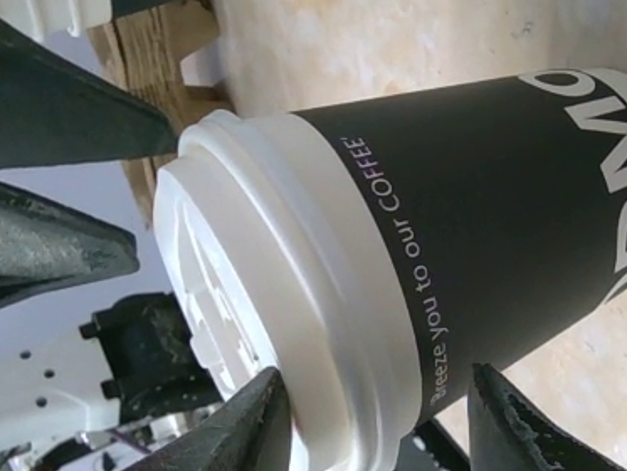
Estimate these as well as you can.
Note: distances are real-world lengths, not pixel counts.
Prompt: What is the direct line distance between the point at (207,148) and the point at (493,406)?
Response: 7.8 centimetres.

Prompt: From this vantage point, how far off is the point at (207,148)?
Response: 15.3 centimetres.

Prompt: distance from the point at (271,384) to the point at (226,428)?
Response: 2.3 centimetres.

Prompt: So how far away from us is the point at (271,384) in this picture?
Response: 12.7 centimetres.

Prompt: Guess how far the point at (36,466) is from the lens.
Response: 95.1 centimetres.

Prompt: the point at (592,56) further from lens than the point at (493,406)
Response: Yes.

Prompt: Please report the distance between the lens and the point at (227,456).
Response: 9.5 centimetres.

